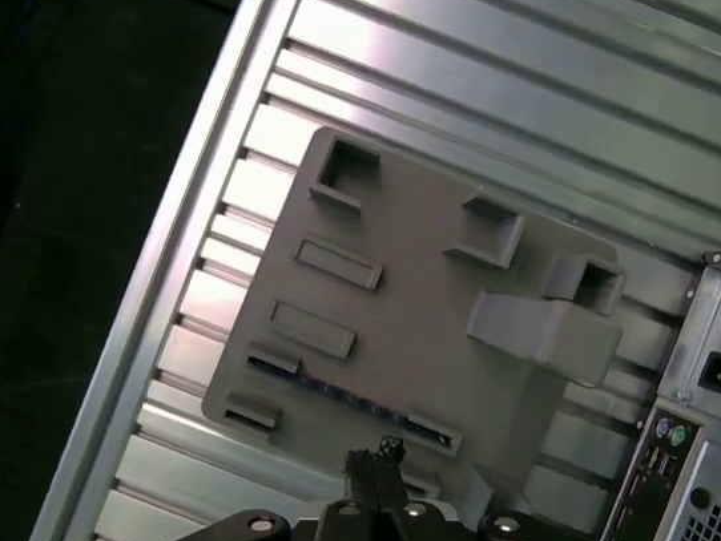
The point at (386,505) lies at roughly 125 mm from the camera.
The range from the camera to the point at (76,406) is 1121 mm.
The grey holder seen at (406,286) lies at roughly 346 mm from the camera.
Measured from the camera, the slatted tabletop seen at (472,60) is 355 mm away.
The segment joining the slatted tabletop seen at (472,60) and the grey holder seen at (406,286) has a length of 159 mm.
